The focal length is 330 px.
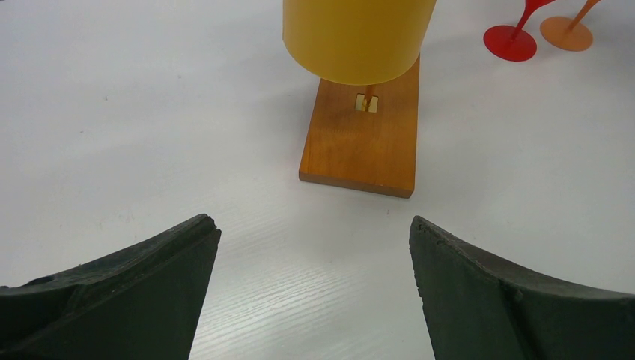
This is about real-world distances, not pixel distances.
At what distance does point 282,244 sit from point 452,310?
24.0 centimetres

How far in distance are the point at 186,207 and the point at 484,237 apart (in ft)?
1.015

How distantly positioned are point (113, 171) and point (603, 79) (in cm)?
63.4

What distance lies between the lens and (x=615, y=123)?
40.6 cm

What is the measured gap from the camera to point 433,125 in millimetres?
396

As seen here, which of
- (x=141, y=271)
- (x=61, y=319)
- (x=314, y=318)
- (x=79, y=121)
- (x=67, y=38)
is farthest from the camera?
(x=67, y=38)

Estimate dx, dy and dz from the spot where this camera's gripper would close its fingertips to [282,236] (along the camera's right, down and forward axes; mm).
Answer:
(-35, 36, 176)

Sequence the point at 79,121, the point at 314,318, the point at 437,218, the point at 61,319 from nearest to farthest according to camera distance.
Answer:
1. the point at 61,319
2. the point at 314,318
3. the point at 437,218
4. the point at 79,121

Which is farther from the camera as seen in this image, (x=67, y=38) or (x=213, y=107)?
(x=67, y=38)

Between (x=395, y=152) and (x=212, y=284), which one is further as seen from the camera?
(x=395, y=152)

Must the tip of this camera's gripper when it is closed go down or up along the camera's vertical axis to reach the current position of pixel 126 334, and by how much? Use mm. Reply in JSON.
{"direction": "down", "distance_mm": 22}

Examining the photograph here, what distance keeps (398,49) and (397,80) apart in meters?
0.241

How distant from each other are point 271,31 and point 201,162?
226mm

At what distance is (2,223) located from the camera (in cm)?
32.2

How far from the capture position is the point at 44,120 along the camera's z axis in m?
0.381

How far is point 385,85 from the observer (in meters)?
0.396

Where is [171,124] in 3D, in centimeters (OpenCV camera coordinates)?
(-17.8, -7.0, 38.4)

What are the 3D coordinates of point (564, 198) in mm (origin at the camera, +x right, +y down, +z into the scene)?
(268, 16, 355)

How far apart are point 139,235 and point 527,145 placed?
0.443 m

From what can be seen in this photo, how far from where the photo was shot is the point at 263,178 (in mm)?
355

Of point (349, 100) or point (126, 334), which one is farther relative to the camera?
point (349, 100)

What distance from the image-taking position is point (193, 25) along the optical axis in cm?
46.4

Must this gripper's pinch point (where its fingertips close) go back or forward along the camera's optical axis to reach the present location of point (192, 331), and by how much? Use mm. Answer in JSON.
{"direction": "back", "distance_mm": 27}

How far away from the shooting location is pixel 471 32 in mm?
476

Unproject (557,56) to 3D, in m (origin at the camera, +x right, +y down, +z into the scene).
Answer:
(0.336, -0.181, 0.458)

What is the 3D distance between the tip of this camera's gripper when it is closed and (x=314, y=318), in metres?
0.177

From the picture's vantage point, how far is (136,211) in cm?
33.3
